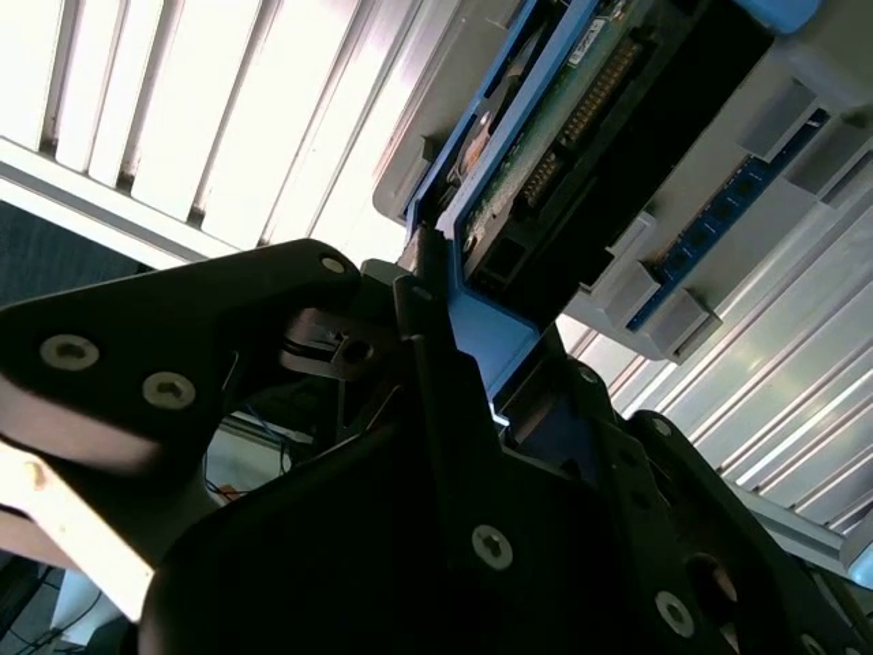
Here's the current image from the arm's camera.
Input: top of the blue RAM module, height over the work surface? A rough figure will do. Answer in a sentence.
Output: Its top is 3 centimeters up.
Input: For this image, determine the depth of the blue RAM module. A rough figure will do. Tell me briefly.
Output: Roughly 26 centimeters.
